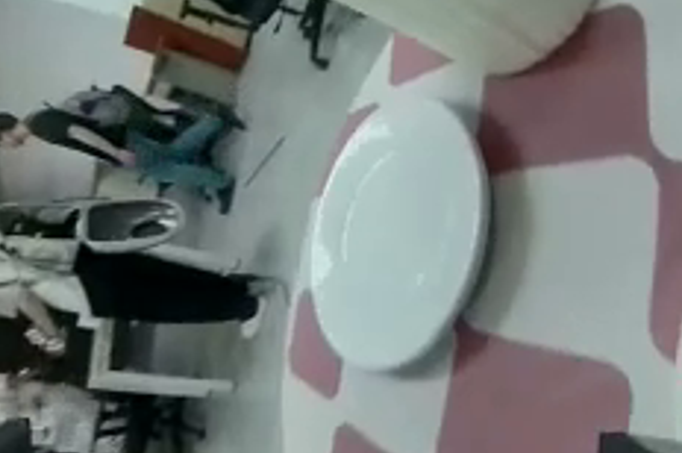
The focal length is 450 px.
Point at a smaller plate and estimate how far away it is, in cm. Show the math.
Location: (401, 225)
Edge pixels: (355, 365), (443, 103)
Size in the image = √((443 − 355)² + (365 − 103)²) = 276 px
Real size ≈ 14.3 cm
Depth = focal length × real size / size in the image = 450 × 14.3 / 276 = 23.3 cm
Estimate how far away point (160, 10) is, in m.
3.187
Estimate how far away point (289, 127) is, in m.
2.289
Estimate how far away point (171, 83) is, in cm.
331.4
